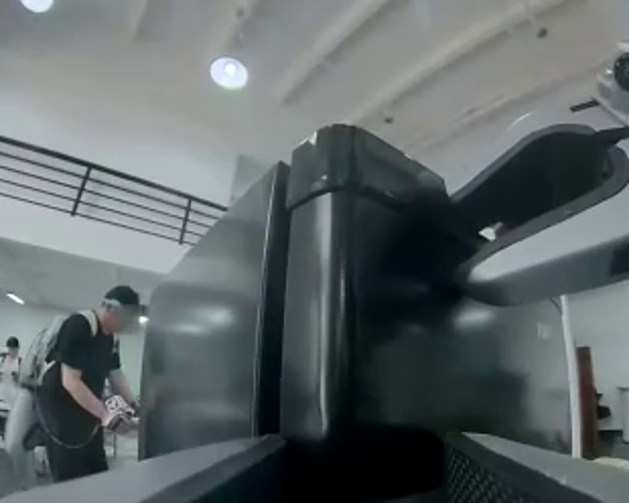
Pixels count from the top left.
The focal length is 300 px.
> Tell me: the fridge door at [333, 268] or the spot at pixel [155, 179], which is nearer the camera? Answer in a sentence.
Of the fridge door at [333, 268] and the spot at pixel [155, 179], the shallower in depth is the fridge door at [333, 268].
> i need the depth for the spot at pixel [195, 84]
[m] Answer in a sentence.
By my estimate, the spot at pixel [195, 84] is 5.17 m from the camera.
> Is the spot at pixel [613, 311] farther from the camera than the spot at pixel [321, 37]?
No
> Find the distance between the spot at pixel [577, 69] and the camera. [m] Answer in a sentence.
The spot at pixel [577, 69] appears at a camera distance of 3.84 m.
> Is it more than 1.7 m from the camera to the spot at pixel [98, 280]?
Yes
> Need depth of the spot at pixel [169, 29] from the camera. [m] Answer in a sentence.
The spot at pixel [169, 29] sits 4.43 m from the camera.
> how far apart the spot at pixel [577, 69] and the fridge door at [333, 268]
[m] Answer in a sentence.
Taking depth into account, the spot at pixel [577, 69] and the fridge door at [333, 268] are 6.72 m apart.
